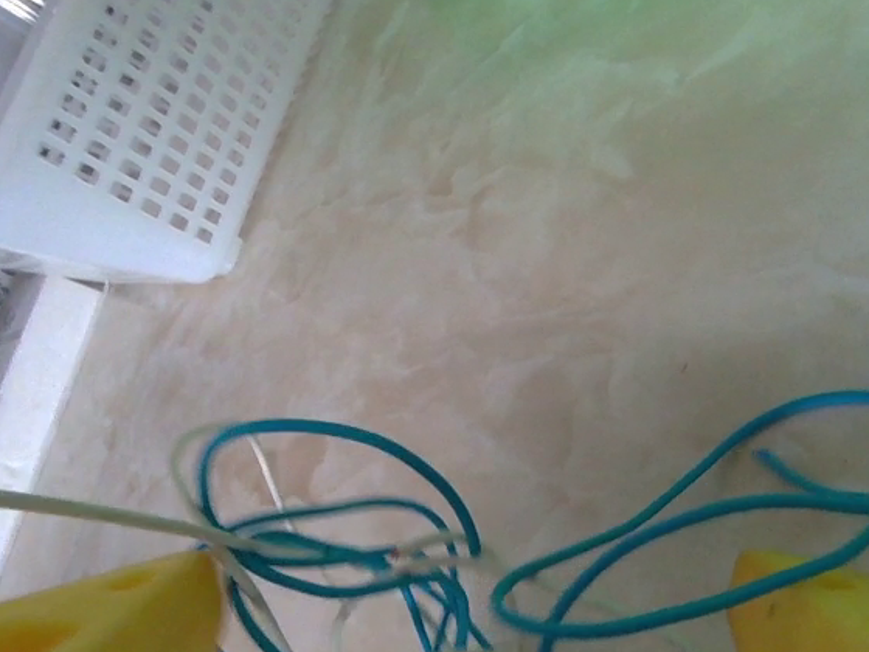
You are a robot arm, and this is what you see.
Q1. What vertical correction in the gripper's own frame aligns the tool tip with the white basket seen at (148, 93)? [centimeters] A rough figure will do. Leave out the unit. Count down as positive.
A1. -6

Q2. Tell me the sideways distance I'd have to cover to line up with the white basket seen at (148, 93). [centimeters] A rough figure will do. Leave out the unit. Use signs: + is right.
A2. -14

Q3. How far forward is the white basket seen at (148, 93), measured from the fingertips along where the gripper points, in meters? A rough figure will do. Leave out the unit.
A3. 0.21

